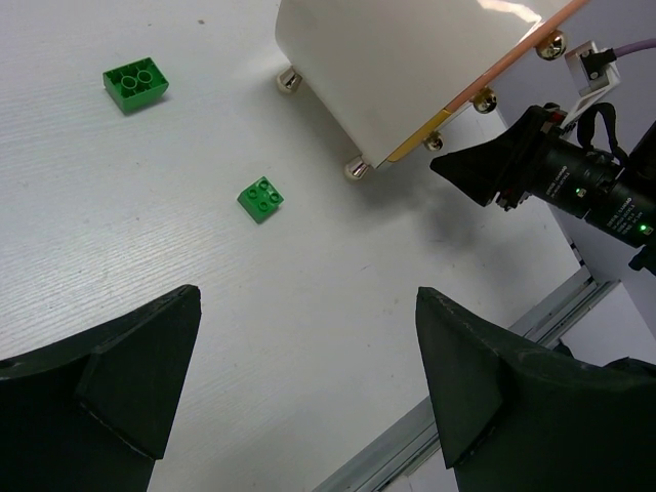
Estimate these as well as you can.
The point at (211, 293) sits 372 millimeters from the camera.
The camera sees the point at (328, 312) at a depth of 415 millimeters.
The camera is separated from the point at (68, 93) by 364 millimeters.
